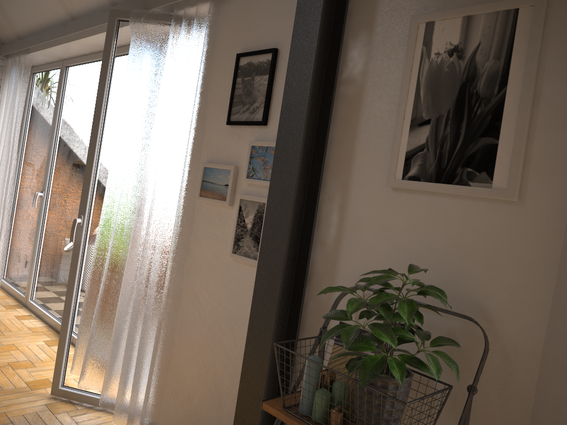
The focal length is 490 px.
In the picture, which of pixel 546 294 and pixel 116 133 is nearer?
pixel 546 294

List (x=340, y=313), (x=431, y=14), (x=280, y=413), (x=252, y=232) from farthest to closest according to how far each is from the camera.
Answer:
(x=252, y=232)
(x=431, y=14)
(x=280, y=413)
(x=340, y=313)

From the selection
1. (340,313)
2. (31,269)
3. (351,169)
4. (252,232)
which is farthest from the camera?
(31,269)

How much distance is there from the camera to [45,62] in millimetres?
4722

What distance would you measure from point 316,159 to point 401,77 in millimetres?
417

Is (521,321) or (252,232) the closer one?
(521,321)

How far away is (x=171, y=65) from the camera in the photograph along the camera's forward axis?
2.63 meters

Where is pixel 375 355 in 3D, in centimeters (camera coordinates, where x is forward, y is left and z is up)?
(123, -23, -41)

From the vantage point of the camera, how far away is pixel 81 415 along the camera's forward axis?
8.65 ft

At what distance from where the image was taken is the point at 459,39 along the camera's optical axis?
1.51 m

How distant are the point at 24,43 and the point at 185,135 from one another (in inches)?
107

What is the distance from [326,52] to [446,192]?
2.35 feet

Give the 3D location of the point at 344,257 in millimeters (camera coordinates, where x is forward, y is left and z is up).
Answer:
(1746, -216, -235)

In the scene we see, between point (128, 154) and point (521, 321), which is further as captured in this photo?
point (128, 154)

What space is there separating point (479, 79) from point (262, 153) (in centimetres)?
93

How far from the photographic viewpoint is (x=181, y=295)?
94.2 inches

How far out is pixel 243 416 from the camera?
1.76 m

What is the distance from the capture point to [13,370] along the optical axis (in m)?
3.07

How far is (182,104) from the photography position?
8.17ft

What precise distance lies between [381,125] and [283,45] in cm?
65

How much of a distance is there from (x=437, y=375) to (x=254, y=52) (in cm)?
156

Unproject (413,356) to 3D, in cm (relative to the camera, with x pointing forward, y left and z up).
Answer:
(123, -33, -41)

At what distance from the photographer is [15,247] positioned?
484cm
